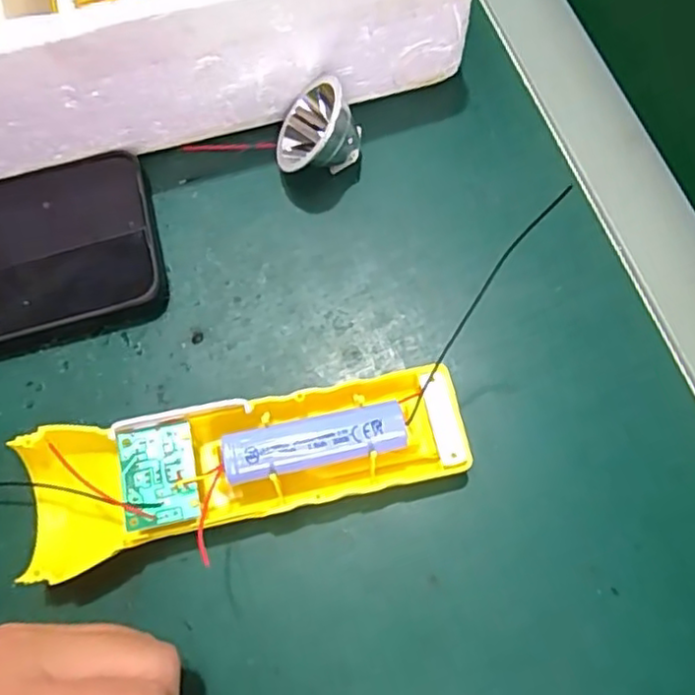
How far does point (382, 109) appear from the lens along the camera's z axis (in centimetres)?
31.8

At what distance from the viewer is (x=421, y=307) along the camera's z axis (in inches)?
11.20

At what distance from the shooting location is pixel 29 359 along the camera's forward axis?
28.3cm

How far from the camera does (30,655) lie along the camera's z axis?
191 millimetres

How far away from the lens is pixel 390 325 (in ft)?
0.924

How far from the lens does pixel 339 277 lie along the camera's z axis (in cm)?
29.1

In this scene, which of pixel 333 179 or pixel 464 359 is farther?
pixel 333 179

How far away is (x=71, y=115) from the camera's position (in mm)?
276

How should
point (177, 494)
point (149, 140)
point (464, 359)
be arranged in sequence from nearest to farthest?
1. point (177, 494)
2. point (464, 359)
3. point (149, 140)

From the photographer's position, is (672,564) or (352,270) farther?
(352,270)

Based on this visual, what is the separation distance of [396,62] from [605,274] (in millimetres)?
135

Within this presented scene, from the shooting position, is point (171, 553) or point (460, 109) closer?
point (171, 553)

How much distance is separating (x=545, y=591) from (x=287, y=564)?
0.098 metres

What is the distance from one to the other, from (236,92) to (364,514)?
0.190 metres

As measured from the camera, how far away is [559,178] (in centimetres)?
29.7

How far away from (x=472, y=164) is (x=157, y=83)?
144mm

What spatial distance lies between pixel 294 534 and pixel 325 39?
0.203 meters

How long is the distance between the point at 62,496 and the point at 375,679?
13.7 centimetres

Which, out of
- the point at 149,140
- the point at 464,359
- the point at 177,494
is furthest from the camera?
the point at 149,140

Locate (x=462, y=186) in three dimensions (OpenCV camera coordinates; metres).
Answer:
(0.054, -0.076, 0.303)

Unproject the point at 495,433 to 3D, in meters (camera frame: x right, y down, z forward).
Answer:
(0.060, 0.035, 0.263)

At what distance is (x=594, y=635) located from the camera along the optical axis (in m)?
0.237

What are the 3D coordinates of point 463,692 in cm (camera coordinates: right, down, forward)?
(4.1, 12.3, 23.4)
